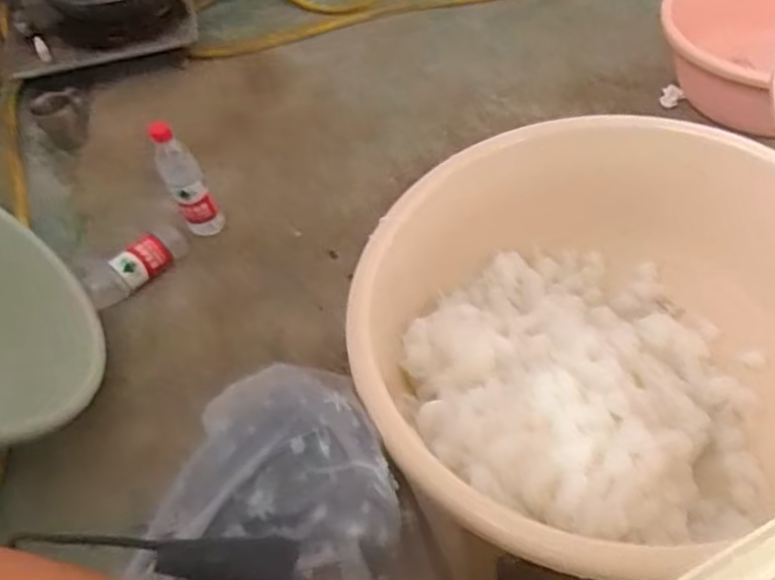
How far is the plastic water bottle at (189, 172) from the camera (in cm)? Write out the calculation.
Endpoints: (154, 121), (212, 235)
True span ~ 21.6 cm
Span in the image = sqrt((212 - 154)**2 + (235 - 121)**2) = 128 px
Focal length ~ 730 px
Distance = focal length * true span / span in the image = 730 * 21.6 / 128 = 123.2 cm
